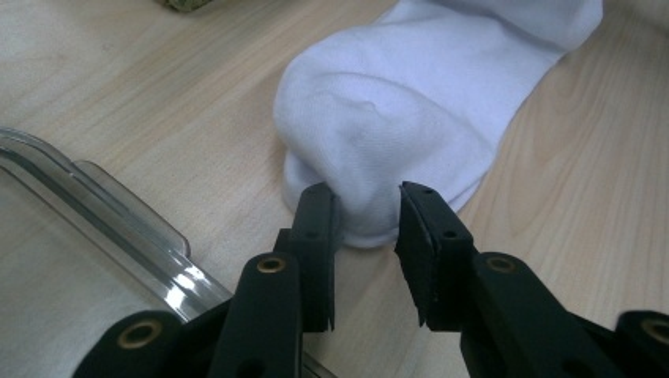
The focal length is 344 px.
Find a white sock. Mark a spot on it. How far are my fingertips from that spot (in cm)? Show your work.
Where the fingertips would meet: at (364, 211), depth: about 11.4 cm
White sock: at (395, 101), depth: about 10.1 cm
Forward = object depth - fingertip depth = 10.1 - 11.4 = -1.3 cm
Right of the fingertips: about 0.8 cm
Down from the fingertips: about -3.3 cm
Straight-line distance = sqrt(forward^2 + right^2 + down^2) = sqrt((-1.3)^2 + 0.8^2 + (-3.3)^2) = 3.6 cm
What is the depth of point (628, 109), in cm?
18.7
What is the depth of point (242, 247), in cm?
10.4
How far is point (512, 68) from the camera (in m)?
0.17
